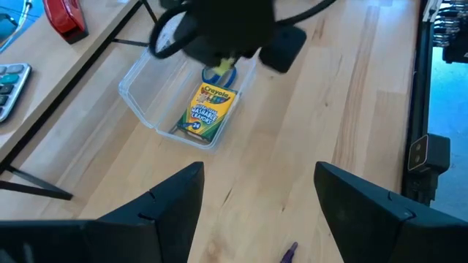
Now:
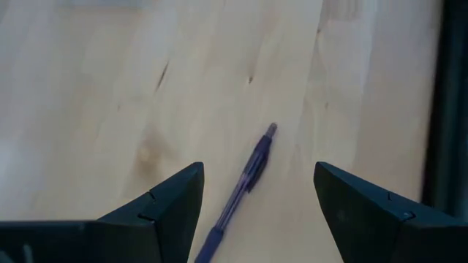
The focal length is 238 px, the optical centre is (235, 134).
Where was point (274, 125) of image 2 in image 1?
[296, 243]
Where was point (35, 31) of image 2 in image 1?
[148, 149]
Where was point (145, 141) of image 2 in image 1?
[212, 239]
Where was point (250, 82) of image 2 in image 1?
[282, 211]
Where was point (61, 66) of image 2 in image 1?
[162, 176]
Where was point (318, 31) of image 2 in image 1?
hidden
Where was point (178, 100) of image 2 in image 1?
[236, 214]
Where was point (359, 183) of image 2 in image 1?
on the gripper
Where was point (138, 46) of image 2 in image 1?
[214, 173]
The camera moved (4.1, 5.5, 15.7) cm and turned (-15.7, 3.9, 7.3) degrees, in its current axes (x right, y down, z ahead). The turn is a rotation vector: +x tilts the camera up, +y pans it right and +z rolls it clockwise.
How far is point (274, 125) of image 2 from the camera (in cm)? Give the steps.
Same point in image 1: (296, 243)
Lens distortion: small
With the camera's turn undone = (296, 243) rotated by (15.7, -3.9, -7.3) degrees = (283, 164)
Shift in y = 164 - 125 = 39 px
Pixels from centre = 164 - 134 = 30 px
Depth = (focal length * move down - pixels from centre * move ahead) / shift = (238 * 5.5 - 30 * 15.7) / 39 = (1309 - 471) / 39 = 838 / 39 = 21.5 cm
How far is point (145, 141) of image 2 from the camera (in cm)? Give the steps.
Same point in image 1: (212, 239)
Lens distortion: small
With the camera's turn undone = (212, 239) rotated by (15.7, -3.9, -7.3) degrees = (207, 171)
Shift in x = 207 - 145 = 62 px
Pixels from centre = 207 - 235 = -28 px
Depth = (focal length * move right - pixels from centre * move ahead) / shift = (238 * 4.1 - (-28) * 15.7) / 62 = (975.8 - (-439.6)) / 62 = 1415.4 / 62 = 22.8 cm
